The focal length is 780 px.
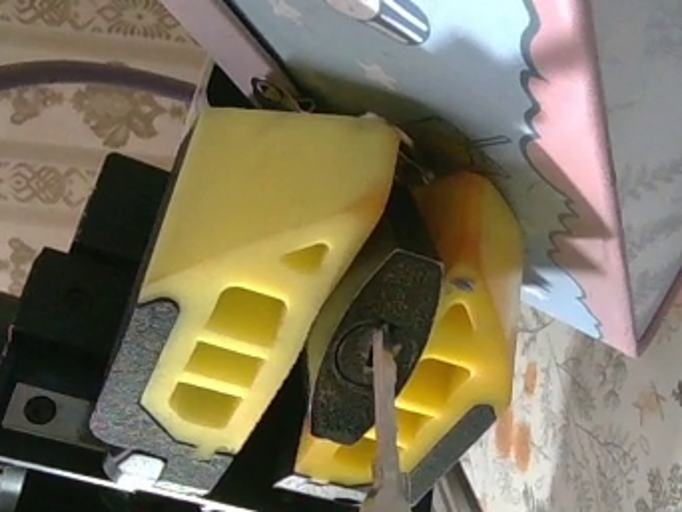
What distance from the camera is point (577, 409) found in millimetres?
356

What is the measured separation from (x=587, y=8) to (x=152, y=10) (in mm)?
620

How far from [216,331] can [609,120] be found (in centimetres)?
6.3

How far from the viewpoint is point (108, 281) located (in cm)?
16.7

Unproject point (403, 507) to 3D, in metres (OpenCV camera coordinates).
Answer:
(0.007, 0.029, 0.089)

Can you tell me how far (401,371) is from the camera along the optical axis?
0.109 meters

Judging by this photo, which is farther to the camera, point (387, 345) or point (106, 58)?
point (106, 58)

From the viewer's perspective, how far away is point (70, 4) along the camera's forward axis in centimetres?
63.9

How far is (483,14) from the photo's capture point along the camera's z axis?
78 millimetres

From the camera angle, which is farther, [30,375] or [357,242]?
[30,375]

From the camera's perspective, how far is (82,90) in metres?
0.650

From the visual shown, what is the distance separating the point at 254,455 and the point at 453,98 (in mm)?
84

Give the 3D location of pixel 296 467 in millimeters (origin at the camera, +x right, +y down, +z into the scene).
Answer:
(-8, 39, 142)

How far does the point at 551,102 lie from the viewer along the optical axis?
0.087 metres

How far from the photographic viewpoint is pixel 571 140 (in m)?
0.093

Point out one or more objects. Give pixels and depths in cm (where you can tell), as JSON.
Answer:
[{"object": "small dark padlock", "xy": [359, 345], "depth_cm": 11.1}, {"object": "key", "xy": [381, 409]}]

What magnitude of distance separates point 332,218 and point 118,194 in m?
0.085

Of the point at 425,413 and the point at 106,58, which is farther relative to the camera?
the point at 106,58
